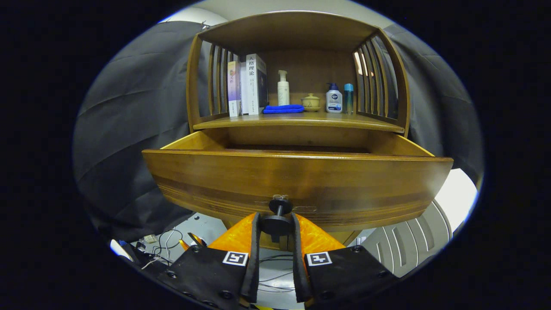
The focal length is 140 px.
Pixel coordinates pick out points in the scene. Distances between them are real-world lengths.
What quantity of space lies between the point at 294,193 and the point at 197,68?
0.423m

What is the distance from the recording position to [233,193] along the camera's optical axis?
159mm

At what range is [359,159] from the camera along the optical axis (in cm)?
11.7

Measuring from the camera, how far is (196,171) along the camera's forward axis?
0.155m

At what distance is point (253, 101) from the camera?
42.0 centimetres

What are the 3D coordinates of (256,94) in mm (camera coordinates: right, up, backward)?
(-71, 245, -409)

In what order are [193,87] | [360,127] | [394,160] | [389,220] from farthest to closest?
[193,87] > [360,127] > [389,220] > [394,160]

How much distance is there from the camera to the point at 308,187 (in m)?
0.138

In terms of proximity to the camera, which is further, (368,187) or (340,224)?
(340,224)

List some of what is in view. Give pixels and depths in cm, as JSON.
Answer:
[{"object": "countertop stand books", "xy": [249, 85], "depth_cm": 39.6}, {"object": "teal bottle", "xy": [349, 98], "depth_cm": 43.4}, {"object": "white pump bottle", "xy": [283, 88], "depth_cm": 45.0}, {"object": "small lidded pot", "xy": [311, 102], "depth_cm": 46.6}, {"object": "folded blue cloth", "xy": [283, 109], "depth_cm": 43.0}]

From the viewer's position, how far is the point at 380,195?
132 mm

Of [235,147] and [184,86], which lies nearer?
[235,147]

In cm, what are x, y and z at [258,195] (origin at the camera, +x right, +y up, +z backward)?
(-2.2, -4.4, -15.3)

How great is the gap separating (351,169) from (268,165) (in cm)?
8.0

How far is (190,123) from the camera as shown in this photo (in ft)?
1.020

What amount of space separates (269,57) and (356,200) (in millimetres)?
697

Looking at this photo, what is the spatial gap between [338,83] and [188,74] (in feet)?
1.851

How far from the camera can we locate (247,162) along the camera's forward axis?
0.137 metres
